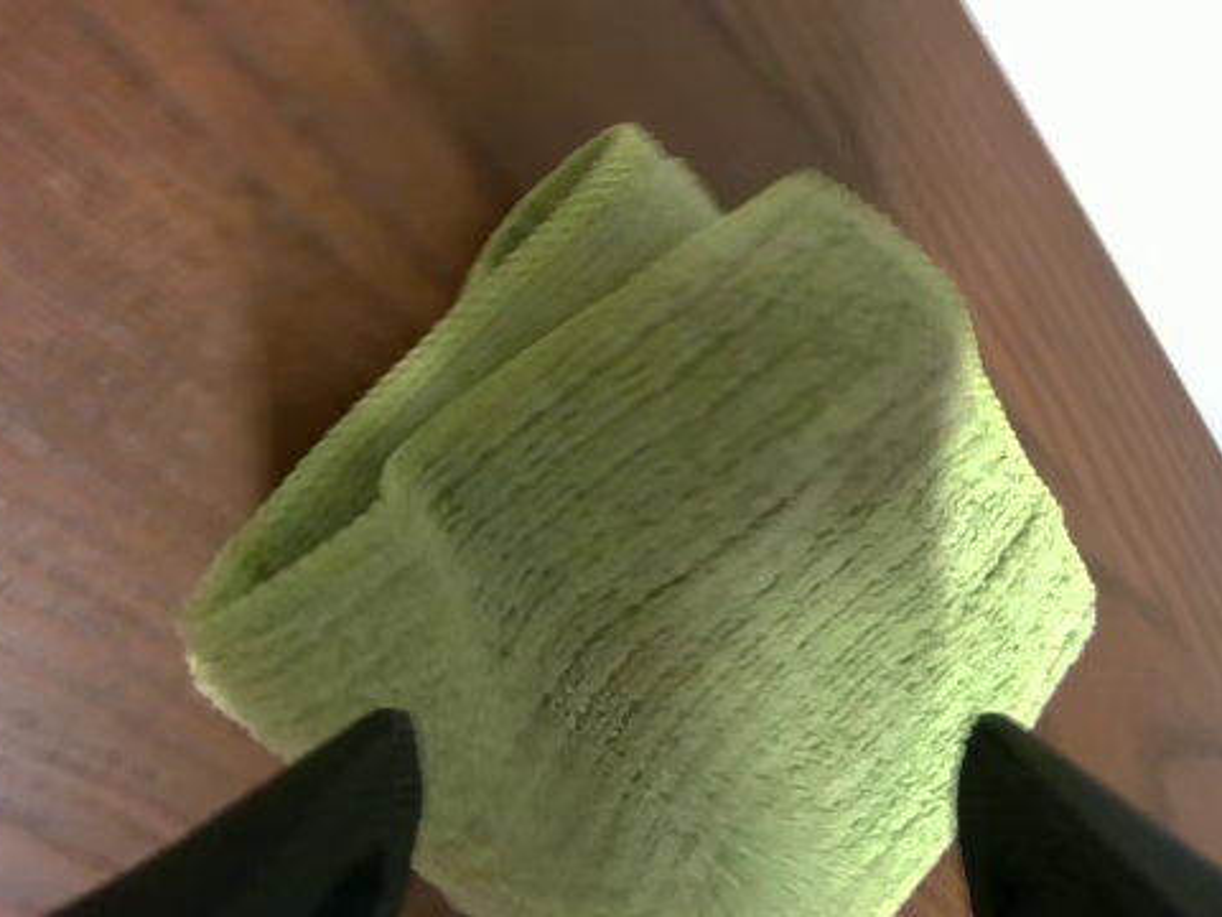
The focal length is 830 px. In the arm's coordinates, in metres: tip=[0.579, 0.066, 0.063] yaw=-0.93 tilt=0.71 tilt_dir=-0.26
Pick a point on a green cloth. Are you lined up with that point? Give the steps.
Green cloth: at (660, 543)
Going straight down, the gripper lands at: (554, 682)
Error right in the image ≈ 0.017 m
Error up in the image ≈ 0.020 m
Image right, in the arm's axes = (cos(yaw), sin(yaw)) = (cos(-0.93), sin(-0.93)) = (0.598, -0.802)
Image up, in the arm's axes = (-sin(yaw), cos(yaw)) = (0.802, 0.598)
Move = error right * image right + error up * image up = 0.017 * (0.598, -0.802) + 0.020 * (0.802, 0.598) = (0.026, -0.002) m
Target = tip + move = (0.579, 0.066) + (0.026, -0.002) = (0.605, 0.064) m
Distance to move = sqrt(0.026^2 + (-0.002)^2) = 0.026 m
Lined up (within 0.02 m)? 0.026 >= 0.02, so no
